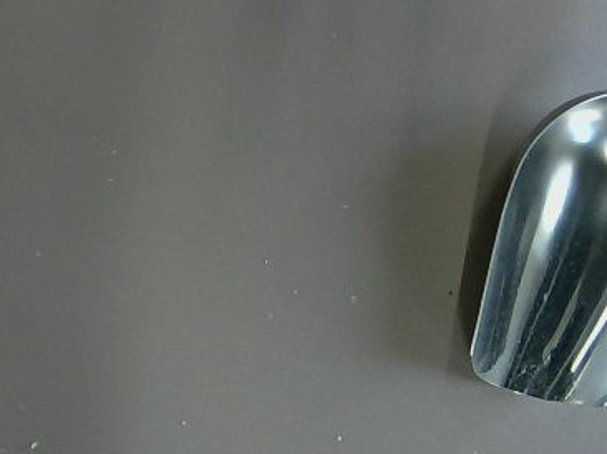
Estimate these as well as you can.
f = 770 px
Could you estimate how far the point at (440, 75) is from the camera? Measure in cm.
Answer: Roughly 35.0 centimeters.
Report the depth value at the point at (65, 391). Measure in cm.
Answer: Roughly 34.1 centimeters.
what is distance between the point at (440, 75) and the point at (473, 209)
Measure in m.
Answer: Roughly 0.064 meters.
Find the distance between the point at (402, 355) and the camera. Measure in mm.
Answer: Roughly 360 millimeters.
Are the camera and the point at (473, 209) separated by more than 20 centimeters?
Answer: Yes.
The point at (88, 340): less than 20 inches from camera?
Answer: Yes.
